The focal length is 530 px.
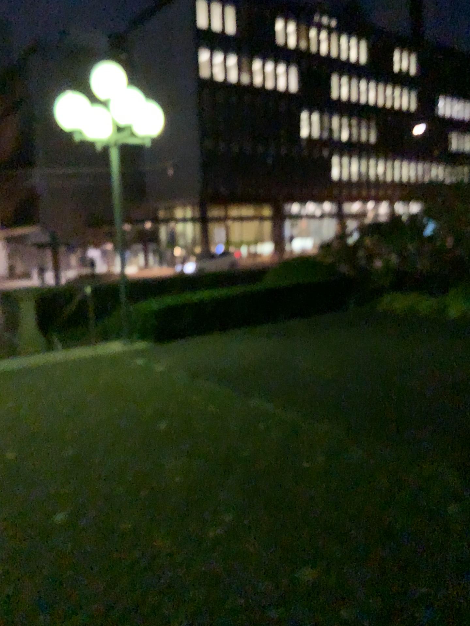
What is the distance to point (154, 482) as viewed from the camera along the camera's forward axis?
3.47 metres

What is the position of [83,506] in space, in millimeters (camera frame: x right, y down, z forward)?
(-906, 1204, 3195)

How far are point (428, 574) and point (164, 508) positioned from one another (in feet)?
4.80

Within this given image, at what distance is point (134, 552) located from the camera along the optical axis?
2695 millimetres

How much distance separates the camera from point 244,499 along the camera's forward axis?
10.4ft

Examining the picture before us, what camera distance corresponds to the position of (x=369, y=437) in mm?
4066

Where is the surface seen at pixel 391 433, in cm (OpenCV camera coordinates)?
(123, 99, 414)

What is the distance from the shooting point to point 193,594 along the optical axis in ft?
7.73

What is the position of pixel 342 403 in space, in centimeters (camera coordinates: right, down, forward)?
(100, 90, 490)

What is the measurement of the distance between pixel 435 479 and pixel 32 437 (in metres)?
3.12

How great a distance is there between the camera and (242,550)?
105 inches

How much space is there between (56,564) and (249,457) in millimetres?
1547

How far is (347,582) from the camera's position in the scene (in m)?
2.38

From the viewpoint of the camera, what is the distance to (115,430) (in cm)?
449

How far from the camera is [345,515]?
2.94 meters
